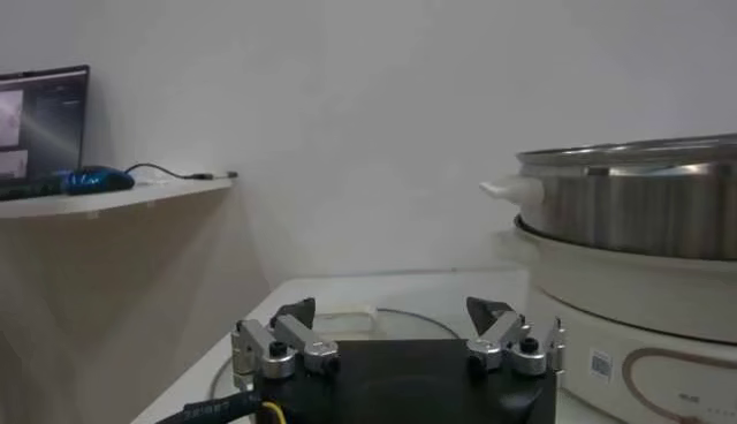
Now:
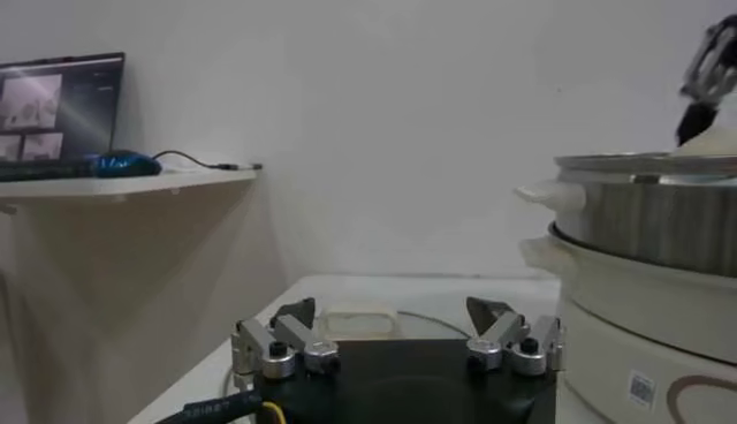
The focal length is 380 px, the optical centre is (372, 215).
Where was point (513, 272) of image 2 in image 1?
[488, 264]
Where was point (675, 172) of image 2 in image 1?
[623, 164]
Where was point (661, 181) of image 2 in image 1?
[611, 173]
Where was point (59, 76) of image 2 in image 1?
[20, 92]
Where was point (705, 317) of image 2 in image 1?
[650, 294]
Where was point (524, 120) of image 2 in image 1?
[490, 117]
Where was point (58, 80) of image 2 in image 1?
[19, 95]
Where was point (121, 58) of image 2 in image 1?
[85, 71]
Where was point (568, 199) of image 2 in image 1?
[528, 194]
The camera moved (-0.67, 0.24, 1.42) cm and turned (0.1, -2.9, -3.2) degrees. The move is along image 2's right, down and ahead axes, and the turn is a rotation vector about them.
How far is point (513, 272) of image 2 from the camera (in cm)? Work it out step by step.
Match in image 1: (488, 264)
Lens distortion: small
Without the rotation = (488, 264) rotated by (-0.1, 2.9, 3.2) degrees = (506, 273)
Shift in x = 506 - 513 = -7 px, too small to triangulate
Depth by eye ≈ 68.9 cm
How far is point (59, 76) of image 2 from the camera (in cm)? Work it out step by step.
Match in image 1: (20, 92)
Lens distortion: small
Without the rotation = (20, 92) rotated by (-0.1, 2.9, 3.2) degrees = (61, 80)
Shift in y = 80 - 76 = 4 px, too small to triangulate
Depth by eye ≈ 79.5 cm
